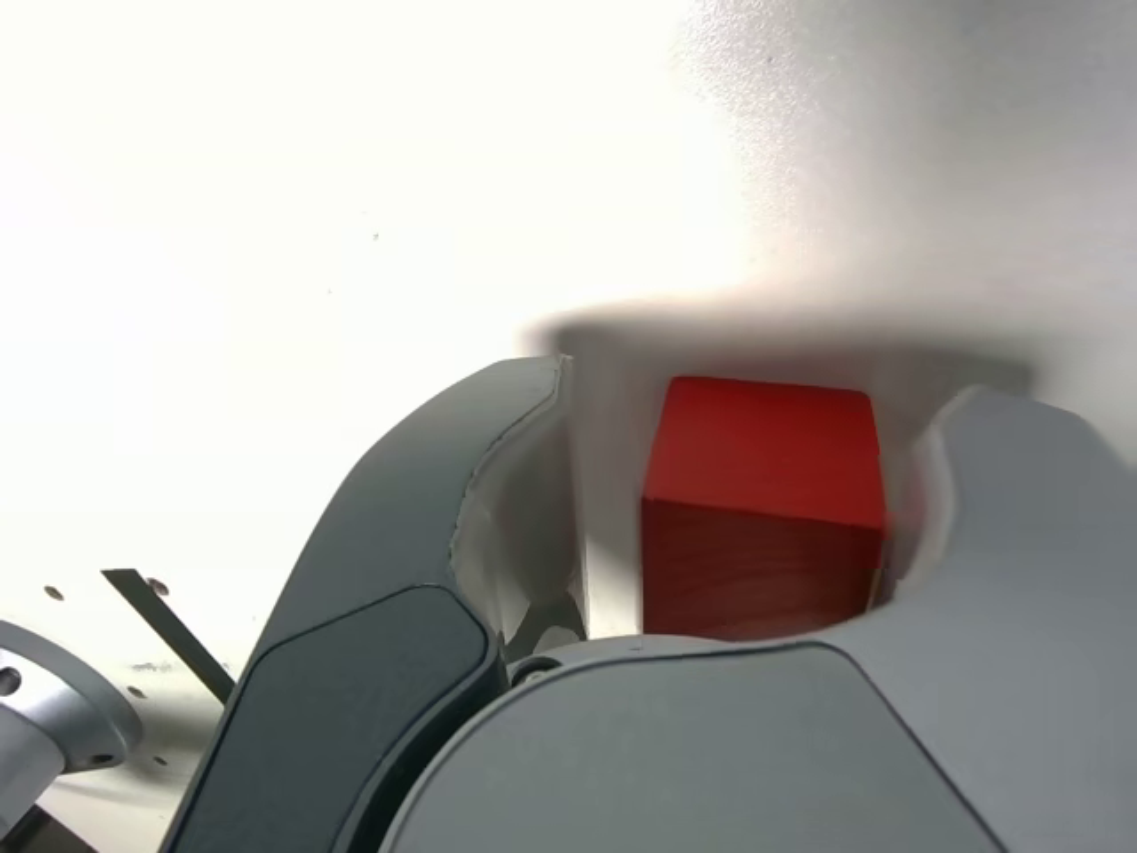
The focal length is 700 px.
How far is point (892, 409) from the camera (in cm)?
13.8
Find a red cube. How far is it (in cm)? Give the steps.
Location: (764, 493)
Endpoints: (641, 502), (884, 522)
Apparent size = sqrt((884 - 641)**2 + (522 - 502)**2) = 244 px
Actual size ~ 3.6 cm
Distance = focal length * actual size / apparent size = 700 * 3.6 / 244 = 10.3 cm
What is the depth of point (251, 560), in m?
0.23
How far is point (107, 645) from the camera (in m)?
0.30
